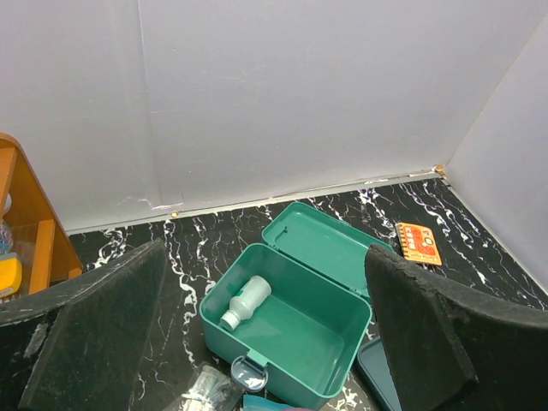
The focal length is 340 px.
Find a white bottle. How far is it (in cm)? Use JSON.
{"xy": [253, 293], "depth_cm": 57.3}
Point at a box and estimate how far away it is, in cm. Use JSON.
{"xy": [295, 348], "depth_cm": 55.7}
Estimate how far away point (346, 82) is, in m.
0.664
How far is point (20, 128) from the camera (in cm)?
53.0
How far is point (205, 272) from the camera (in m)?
0.643
